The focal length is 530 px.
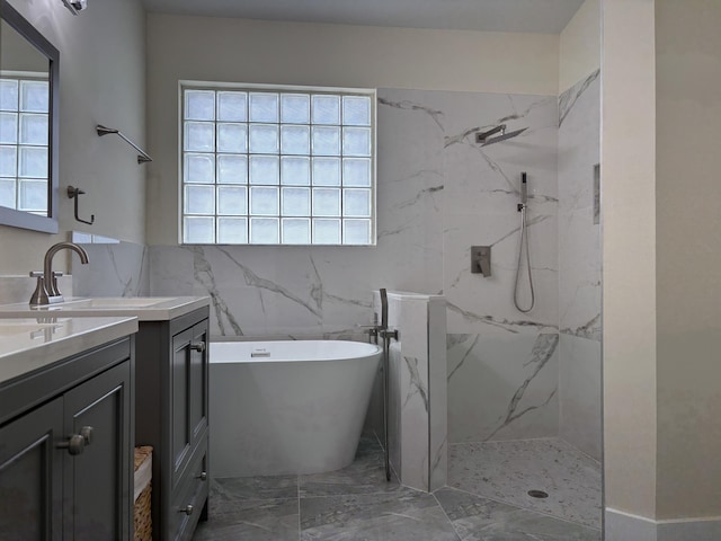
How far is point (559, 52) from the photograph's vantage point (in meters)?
3.63

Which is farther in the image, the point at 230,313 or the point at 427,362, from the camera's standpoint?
the point at 230,313

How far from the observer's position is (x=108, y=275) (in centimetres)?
262

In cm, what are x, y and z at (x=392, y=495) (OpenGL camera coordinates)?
(15, -107, -251)

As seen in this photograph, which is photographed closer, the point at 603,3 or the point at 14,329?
the point at 14,329

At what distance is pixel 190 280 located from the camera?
3.33 meters

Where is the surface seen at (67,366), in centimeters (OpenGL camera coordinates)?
(-48, -16, -87)

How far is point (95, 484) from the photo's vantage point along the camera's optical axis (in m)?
1.00

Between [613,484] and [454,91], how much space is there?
2.55 m

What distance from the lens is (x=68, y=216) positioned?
2.18 meters

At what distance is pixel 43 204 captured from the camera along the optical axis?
194cm

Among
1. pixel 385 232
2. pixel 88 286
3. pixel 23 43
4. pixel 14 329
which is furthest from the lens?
pixel 385 232

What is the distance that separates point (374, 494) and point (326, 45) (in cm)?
272

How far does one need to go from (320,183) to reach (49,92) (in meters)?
1.79

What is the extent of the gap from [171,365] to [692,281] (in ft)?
6.01

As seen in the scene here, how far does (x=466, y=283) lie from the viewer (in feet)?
11.6

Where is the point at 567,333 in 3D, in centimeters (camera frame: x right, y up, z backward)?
(135, -41, -346)

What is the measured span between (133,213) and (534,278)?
2559mm

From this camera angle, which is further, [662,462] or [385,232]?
[385,232]

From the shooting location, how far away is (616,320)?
78.1 inches

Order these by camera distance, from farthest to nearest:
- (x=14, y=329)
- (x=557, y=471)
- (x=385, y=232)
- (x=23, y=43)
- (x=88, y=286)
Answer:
(x=385, y=232) → (x=557, y=471) → (x=88, y=286) → (x=23, y=43) → (x=14, y=329)

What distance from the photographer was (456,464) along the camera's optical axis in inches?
119

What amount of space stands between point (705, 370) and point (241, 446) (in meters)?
2.11
